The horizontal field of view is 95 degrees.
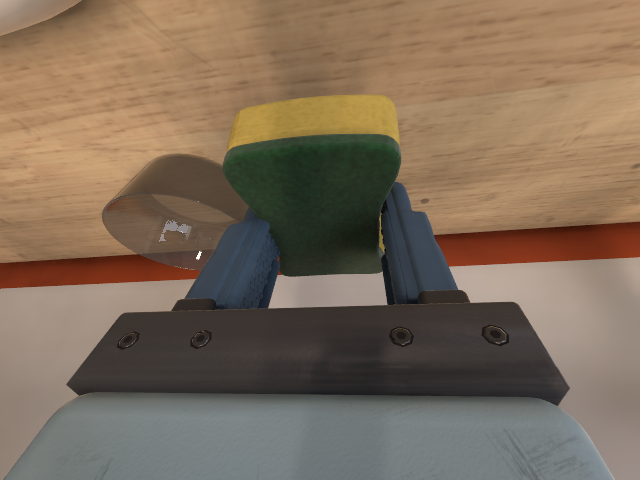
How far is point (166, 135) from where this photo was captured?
0.699 ft

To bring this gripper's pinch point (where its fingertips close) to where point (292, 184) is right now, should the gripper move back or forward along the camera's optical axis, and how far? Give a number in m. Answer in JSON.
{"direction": "back", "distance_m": 0.042}

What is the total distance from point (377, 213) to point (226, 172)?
61 millimetres

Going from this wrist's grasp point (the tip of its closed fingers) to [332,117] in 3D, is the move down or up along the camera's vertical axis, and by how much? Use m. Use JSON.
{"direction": "up", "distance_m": 0.029}

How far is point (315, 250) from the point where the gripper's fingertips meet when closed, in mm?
21

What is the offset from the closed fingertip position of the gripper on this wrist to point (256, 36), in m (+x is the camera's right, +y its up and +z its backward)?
(-0.039, 0.094, -0.004)

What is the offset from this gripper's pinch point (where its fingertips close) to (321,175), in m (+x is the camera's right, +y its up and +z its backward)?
(-0.004, 0.009, 0.046)

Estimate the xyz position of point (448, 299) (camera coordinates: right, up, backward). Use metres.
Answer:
(0.033, -0.015, -0.076)

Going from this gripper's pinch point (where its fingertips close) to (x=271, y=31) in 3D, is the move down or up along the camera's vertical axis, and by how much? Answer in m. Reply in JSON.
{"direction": "up", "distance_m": 0.095}

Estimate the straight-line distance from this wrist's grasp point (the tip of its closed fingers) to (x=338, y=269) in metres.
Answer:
0.037

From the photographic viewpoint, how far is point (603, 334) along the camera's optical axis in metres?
0.248

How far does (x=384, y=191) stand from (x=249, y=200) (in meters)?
0.053

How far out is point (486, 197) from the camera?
0.262 meters

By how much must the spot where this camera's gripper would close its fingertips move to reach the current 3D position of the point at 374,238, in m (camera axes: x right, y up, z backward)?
(0.020, -0.014, 0.015)

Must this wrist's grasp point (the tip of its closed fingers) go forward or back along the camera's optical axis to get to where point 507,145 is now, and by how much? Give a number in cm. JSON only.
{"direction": "forward", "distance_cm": 6.0}

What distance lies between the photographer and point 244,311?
70 mm

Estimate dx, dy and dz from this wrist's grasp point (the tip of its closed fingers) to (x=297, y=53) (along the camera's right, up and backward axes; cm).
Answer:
(-1.7, 8.9, -1.1)

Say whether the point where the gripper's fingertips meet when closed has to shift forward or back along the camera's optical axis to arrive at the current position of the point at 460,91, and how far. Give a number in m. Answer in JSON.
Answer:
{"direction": "forward", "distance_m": 0.027}

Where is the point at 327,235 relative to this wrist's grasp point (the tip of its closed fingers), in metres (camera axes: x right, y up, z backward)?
(-0.001, -0.013, 0.013)

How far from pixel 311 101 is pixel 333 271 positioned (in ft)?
0.312
